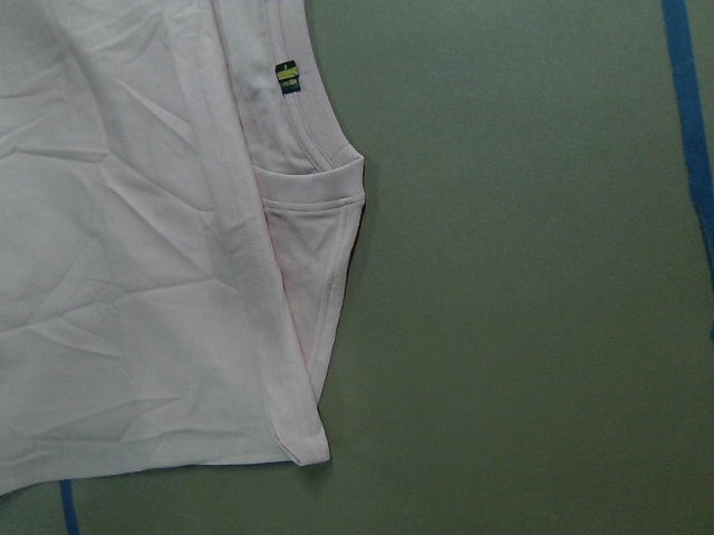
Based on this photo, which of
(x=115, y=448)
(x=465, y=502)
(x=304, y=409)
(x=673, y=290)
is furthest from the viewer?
(x=115, y=448)

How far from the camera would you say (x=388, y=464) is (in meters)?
0.28

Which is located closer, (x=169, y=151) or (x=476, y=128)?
(x=476, y=128)

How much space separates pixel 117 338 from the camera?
0.33 meters

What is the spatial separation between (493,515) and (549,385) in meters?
0.08

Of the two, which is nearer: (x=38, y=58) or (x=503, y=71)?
(x=503, y=71)

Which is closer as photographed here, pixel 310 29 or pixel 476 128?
pixel 476 128

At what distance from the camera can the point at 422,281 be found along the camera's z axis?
27.5 centimetres

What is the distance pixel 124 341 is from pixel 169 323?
3.5 centimetres

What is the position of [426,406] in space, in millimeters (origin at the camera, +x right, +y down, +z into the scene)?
(37, 75, 277)

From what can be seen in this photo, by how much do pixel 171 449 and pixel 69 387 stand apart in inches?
3.27

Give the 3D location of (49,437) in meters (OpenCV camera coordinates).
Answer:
(-0.205, 0.114, 0.342)

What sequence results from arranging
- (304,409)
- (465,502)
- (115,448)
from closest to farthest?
(465,502) < (304,409) < (115,448)

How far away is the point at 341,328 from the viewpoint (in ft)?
0.94

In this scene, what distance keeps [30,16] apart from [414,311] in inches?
12.40

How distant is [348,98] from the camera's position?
283 millimetres

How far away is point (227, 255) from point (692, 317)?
9.61 inches

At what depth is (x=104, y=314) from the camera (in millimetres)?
329

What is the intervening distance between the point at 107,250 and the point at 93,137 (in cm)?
7.2

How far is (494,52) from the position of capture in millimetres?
262

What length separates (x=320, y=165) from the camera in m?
0.29

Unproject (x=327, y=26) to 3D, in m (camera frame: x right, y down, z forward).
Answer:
(-0.017, -0.133, 0.285)

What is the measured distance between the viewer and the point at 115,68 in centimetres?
32.0
